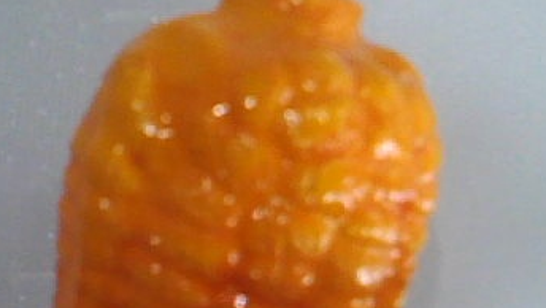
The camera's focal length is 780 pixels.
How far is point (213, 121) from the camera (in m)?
0.082
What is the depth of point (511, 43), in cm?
12.1
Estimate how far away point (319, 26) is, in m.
0.085
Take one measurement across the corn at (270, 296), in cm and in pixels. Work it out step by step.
Real size: about 4.0 cm
Edges: (58, 280), (400, 307)
Size in pixels = sqrt((400 - 58)^2 + (307 - 280)^2) = 343 px
